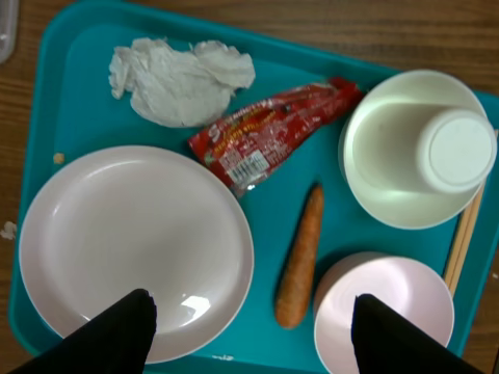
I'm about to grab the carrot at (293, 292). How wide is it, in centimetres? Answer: About 2.2 centimetres across.
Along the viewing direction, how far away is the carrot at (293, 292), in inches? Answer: I'd say 11.2 inches.
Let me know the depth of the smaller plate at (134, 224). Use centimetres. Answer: Its depth is about 28.5 centimetres.
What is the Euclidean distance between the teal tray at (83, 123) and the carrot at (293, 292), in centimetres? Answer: Roughly 22.2 centimetres.
